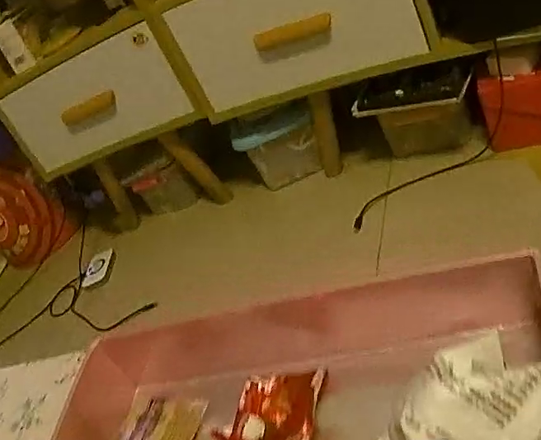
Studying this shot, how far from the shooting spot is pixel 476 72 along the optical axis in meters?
0.937

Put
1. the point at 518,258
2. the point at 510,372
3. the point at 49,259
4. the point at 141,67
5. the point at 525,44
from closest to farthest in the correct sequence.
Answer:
the point at 510,372
the point at 518,258
the point at 525,44
the point at 141,67
the point at 49,259

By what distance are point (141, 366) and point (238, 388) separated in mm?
66

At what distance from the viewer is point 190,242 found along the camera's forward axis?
45.93 inches

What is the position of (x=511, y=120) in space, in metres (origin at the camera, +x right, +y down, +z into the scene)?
(0.377, -0.174, 0.931)

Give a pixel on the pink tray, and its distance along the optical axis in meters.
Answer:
[337, 316], 0.308 meters

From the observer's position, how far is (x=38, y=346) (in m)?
1.152

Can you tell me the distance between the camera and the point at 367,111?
0.979 m

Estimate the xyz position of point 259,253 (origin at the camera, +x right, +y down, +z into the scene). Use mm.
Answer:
(-19, 55, 1043)

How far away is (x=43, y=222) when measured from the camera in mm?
1394

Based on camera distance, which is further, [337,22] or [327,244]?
[327,244]

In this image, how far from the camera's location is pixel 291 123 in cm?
107.1

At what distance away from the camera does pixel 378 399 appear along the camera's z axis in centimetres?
28.8

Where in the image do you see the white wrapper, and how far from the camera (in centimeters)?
(486, 415), 19.9 centimeters

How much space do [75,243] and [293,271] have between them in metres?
0.650

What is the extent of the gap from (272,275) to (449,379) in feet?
2.533

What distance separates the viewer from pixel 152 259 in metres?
1.185

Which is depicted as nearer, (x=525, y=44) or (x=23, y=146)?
(x=525, y=44)

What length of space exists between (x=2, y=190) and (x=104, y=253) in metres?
0.315
